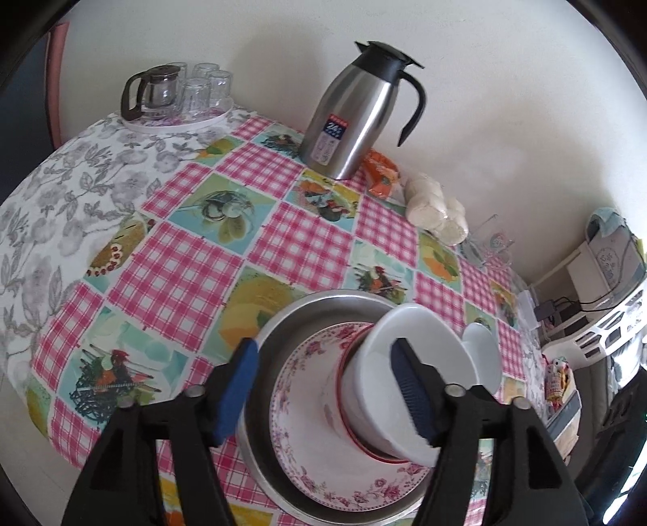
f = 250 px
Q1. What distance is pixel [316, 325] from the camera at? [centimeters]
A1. Roughly 21.9 centimeters.

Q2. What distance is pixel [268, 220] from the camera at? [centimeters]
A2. Roughly 32.8 centimeters.

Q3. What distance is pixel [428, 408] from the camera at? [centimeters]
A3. Roughly 7.0 centimeters.

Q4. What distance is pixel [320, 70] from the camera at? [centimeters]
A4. Roughly 40.3 centimeters.

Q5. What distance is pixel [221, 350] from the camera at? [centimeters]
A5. Roughly 22.1 centimeters.

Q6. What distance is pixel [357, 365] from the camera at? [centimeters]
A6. Roughly 13.2 centimeters.

